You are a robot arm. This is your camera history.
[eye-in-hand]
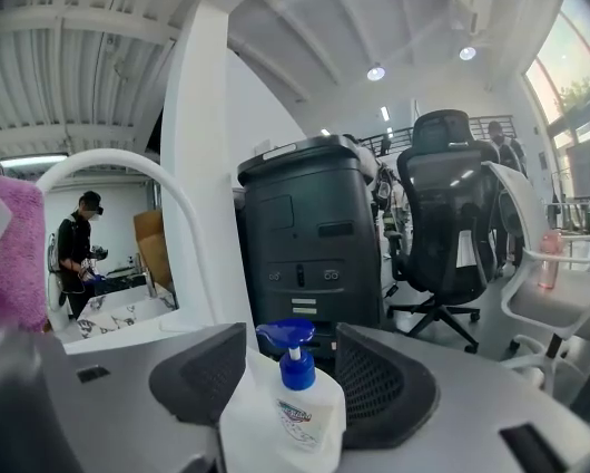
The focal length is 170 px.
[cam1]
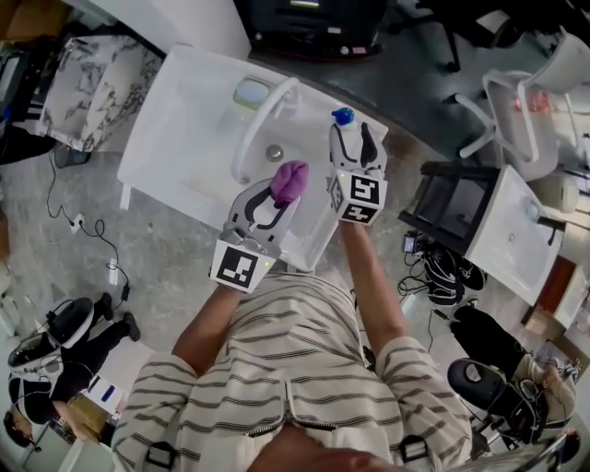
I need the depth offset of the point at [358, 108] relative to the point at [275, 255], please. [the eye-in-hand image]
3926 millimeters
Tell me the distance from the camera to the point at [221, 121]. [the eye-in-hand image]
621 millimeters
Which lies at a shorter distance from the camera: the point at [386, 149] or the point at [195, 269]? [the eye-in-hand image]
The point at [195, 269]
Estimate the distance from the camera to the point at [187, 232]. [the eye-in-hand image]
502 millimeters
